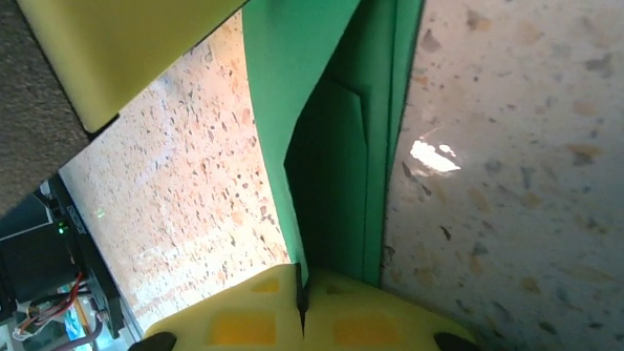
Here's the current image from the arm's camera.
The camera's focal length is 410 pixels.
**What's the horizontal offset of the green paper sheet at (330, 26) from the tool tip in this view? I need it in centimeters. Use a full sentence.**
Taken left-right from the claw, the green paper sheet at (330, 26) is located 0.4 cm right.

